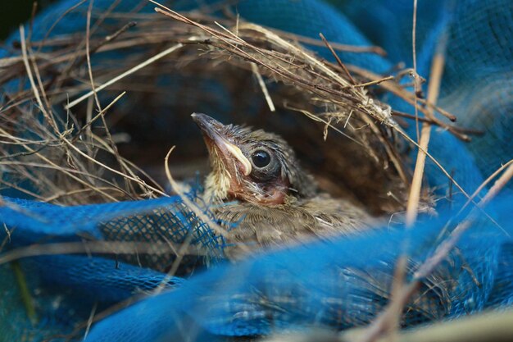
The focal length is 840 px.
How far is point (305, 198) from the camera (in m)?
0.243
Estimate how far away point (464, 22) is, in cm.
23.5
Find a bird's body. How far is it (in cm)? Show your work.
Position in the image: (298, 215)
Edges: (192, 116), (438, 318)
Apparent size = sqrt((438 - 192)^2 + (318 - 116)^2) = 318 px
Physical size: about 8.5 cm
Depth = focal length * physical size / apparent size = 840 * 8.5 / 318 = 22.5 cm
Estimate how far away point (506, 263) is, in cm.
19.8
